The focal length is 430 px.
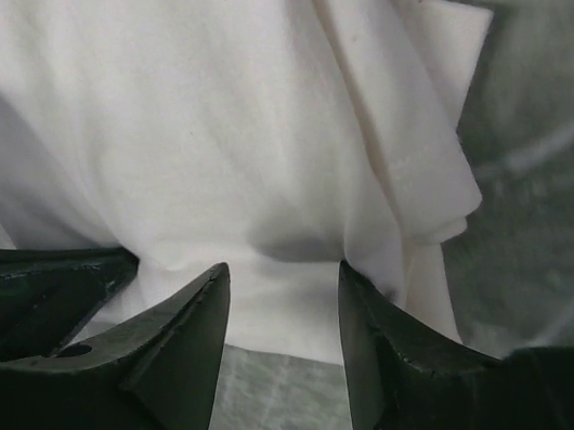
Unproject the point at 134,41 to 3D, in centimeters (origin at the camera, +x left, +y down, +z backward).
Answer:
(4.9, -5.6, -13.9)

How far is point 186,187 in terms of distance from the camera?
16.1cm

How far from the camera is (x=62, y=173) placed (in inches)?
8.19

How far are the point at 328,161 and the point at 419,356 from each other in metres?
0.066

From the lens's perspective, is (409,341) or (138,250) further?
(138,250)

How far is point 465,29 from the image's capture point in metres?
0.097

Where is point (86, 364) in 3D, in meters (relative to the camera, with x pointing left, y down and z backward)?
(0.031, 0.023, -0.066)

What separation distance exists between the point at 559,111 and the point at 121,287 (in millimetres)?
209

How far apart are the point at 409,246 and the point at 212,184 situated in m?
0.072

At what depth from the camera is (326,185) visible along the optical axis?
0.421 feet

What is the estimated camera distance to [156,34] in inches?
5.23

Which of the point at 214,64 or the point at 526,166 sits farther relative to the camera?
the point at 214,64

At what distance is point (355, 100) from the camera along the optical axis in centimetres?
11.3

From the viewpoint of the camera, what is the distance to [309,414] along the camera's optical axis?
222 millimetres

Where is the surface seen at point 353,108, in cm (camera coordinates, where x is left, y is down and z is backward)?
(-1.8, -2.8, -11.4)

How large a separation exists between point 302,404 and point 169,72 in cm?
17.3

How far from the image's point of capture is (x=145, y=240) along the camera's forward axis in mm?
196

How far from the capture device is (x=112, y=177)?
0.592ft

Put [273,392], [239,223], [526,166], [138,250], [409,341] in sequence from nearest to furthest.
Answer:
[409,341]
[526,166]
[239,223]
[138,250]
[273,392]

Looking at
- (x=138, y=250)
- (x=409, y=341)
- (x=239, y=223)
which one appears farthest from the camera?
(x=138, y=250)

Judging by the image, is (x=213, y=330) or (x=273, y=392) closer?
(x=213, y=330)

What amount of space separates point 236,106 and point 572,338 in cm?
12.0

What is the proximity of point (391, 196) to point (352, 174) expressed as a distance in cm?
1.3
